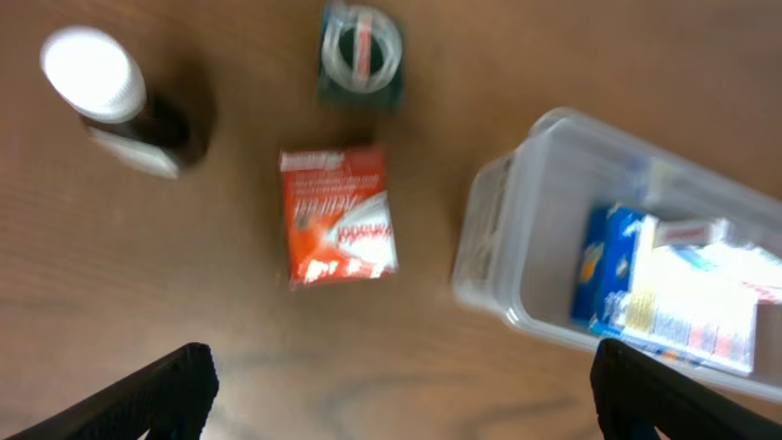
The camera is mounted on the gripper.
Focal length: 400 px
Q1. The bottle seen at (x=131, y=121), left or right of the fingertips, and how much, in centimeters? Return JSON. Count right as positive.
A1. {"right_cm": -12.1}

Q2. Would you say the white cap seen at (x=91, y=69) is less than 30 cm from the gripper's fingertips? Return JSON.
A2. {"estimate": true}

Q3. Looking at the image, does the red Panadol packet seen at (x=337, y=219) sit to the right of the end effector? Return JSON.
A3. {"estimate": false}

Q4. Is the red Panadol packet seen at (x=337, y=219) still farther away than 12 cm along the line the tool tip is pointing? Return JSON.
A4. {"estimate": true}

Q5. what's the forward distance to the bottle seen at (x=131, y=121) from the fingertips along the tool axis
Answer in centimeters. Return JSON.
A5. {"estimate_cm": 11.2}

